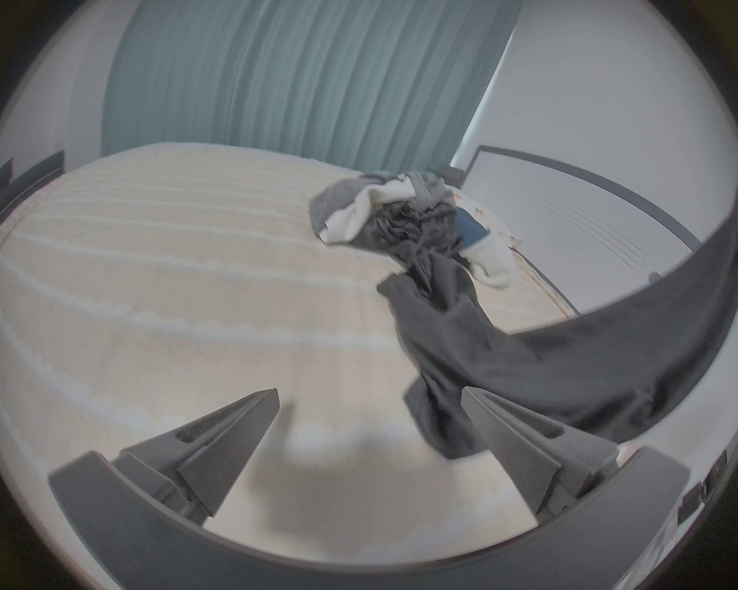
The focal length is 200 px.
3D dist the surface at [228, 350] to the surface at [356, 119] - 1.586 metres.
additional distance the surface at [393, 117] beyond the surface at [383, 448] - 0.997 metres.
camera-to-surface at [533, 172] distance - 0.629 metres.
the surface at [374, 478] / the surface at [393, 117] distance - 1.697 metres.
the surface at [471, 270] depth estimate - 0.383 metres.
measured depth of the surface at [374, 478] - 0.094 metres.
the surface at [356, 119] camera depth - 1.101 metres.
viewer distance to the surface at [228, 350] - 0.123 metres.
